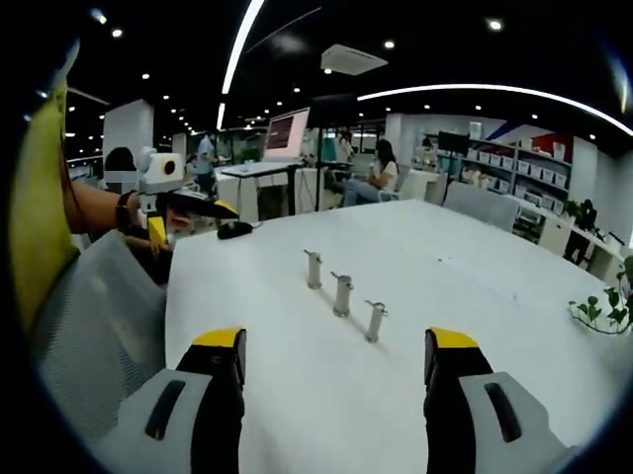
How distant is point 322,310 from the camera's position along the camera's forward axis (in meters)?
0.32

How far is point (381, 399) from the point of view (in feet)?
0.57

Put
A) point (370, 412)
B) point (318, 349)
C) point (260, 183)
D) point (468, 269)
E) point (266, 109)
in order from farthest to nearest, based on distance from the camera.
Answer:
point (266, 109) > point (260, 183) > point (468, 269) > point (318, 349) > point (370, 412)

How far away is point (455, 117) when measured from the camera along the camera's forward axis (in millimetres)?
4147

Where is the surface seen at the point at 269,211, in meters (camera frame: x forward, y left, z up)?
(2.493, 0.725, 0.335)

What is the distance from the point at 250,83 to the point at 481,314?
5.20m

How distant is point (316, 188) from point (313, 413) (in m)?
2.16

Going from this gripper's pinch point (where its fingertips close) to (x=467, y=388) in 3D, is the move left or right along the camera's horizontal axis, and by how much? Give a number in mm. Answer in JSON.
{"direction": "right", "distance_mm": 45}

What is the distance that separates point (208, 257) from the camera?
0.44m

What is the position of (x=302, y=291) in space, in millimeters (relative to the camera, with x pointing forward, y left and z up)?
(357, 46, -92)

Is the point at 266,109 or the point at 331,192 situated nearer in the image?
the point at 331,192

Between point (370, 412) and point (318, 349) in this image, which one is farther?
point (318, 349)

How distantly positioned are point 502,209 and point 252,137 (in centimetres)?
568.0

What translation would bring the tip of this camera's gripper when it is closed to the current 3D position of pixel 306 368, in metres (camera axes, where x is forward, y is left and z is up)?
(0.089, 0.031, -0.093)

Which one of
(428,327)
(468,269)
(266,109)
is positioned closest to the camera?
(428,327)

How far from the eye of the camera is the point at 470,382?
4.9cm

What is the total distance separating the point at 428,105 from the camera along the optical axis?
4.48 m

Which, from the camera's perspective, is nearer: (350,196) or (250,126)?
(350,196)

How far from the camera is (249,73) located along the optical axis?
118.37 inches

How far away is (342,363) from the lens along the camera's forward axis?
22.3 cm

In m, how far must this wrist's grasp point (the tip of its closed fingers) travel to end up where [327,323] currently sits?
0.17

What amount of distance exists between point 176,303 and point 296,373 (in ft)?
0.81

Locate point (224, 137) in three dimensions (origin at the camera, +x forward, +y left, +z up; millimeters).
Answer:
(4643, 2802, 2720)

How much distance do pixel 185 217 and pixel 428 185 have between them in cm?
411.5

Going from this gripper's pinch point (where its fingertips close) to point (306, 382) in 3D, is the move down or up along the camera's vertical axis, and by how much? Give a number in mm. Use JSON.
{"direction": "down", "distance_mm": 101}

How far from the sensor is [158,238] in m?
0.18

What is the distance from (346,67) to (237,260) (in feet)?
12.54
